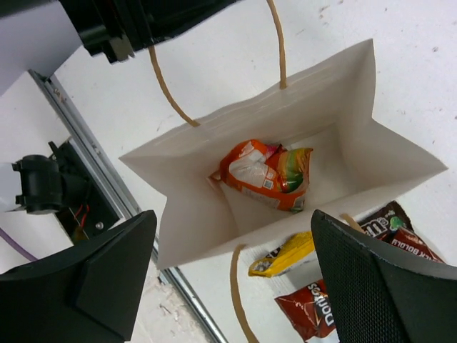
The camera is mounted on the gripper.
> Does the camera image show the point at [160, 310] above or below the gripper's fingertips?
below
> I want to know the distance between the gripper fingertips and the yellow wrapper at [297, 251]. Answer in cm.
~30.0 centimeters
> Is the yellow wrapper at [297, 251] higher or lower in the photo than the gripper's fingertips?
lower
